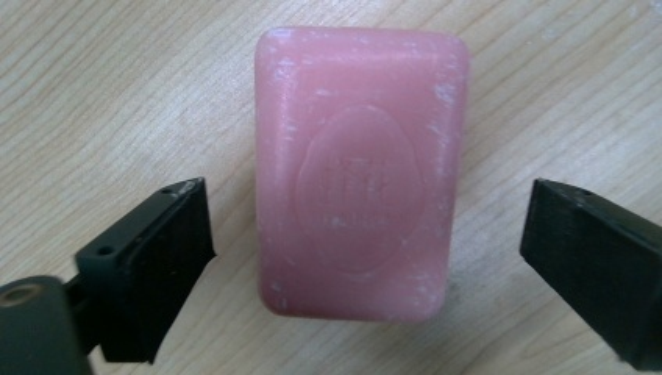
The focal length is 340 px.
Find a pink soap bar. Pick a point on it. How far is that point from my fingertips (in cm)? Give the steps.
Where the fingertips would meet: pixel (360, 210), depth ≈ 11.4 cm
Pink soap bar: pixel (361, 88), depth ≈ 7.8 cm
Forward = object depth - fingertip depth = 7.8 - 11.4 = -3.6 cm
Right of the fingertips ≈ -0.3 cm
Down from the fingertips ≈ -3.0 cm
Straight-line distance = √(forward² + right² + down²) = √((-3.6)² + (-0.3)² + (-3.0)²) = 4.7 cm
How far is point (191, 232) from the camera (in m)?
0.08
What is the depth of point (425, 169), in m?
0.08
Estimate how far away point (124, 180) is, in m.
0.11
